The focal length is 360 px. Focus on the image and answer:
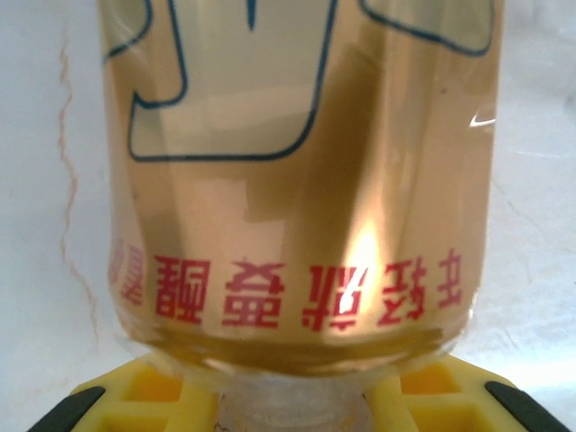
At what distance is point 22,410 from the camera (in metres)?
0.13

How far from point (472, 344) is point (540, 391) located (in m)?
0.02

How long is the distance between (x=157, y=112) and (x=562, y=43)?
104 mm

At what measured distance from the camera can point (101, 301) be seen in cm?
11.6

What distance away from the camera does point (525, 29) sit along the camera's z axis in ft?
0.28

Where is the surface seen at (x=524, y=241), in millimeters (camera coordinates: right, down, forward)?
(62, 7, 92)

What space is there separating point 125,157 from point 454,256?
0.315ft

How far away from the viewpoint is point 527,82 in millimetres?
87

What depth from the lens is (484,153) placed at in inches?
3.56

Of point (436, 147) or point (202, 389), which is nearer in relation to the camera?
point (202, 389)

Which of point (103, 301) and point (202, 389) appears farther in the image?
point (103, 301)

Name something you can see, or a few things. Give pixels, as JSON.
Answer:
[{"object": "brown-orange bottle", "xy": [297, 163]}]

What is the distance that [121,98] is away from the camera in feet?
0.34

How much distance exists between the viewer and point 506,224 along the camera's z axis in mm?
92

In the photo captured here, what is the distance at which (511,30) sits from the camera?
0.09 metres

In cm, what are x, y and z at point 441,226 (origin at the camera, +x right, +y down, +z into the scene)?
(3.9, 0.3, 9.1)

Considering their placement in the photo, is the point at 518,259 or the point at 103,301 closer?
the point at 518,259
